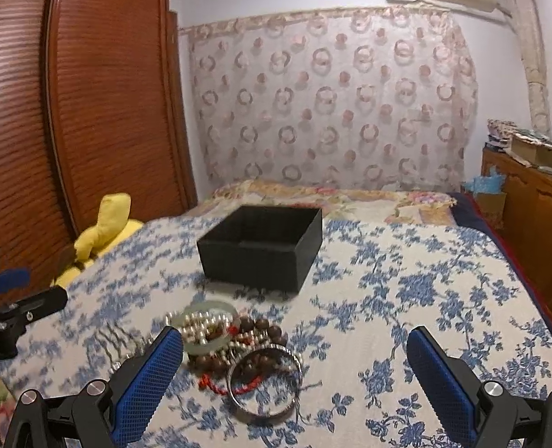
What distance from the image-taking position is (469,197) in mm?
1272

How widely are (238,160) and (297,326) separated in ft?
7.353

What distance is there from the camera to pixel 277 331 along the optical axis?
0.241 meters

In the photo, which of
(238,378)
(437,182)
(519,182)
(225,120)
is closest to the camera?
(238,378)

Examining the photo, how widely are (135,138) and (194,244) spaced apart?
0.926 m

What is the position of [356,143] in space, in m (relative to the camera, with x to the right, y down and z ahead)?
(0.620, -0.644, 2.065)

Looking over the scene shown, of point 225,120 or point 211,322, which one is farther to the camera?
point 225,120

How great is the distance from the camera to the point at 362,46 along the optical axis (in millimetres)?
1736

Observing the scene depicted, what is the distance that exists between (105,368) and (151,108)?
4.201 feet

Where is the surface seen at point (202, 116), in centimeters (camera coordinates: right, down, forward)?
(-65.4, -96.1, 228.4)

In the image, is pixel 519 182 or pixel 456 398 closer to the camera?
pixel 456 398

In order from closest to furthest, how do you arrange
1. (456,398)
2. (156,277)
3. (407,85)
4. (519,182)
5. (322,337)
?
1. (456,398)
2. (322,337)
3. (156,277)
4. (519,182)
5. (407,85)

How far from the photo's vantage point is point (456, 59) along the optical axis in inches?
59.94

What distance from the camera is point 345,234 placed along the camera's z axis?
0.431 metres

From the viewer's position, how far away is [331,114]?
2.025 metres

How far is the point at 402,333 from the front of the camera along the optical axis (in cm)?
23.0

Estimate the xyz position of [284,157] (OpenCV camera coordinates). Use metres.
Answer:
(0.064, -0.555, 2.259)

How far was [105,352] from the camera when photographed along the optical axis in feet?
0.786

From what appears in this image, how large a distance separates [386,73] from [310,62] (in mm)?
587

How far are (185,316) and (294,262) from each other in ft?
0.424

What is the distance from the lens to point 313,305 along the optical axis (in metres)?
0.288

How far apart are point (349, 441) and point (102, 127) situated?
1.197 metres

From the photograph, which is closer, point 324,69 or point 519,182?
point 519,182
